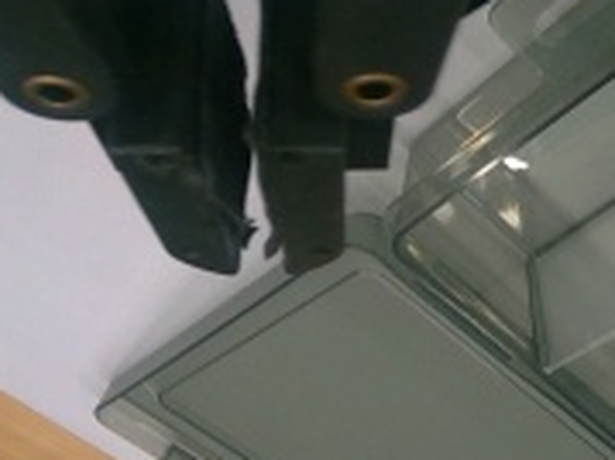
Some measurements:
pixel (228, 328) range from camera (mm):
229
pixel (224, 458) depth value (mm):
263
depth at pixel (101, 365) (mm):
251
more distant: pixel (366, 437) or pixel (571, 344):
pixel (366, 437)
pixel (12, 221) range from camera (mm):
220
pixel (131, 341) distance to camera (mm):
242
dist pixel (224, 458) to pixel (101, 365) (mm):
55
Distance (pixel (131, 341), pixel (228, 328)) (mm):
36
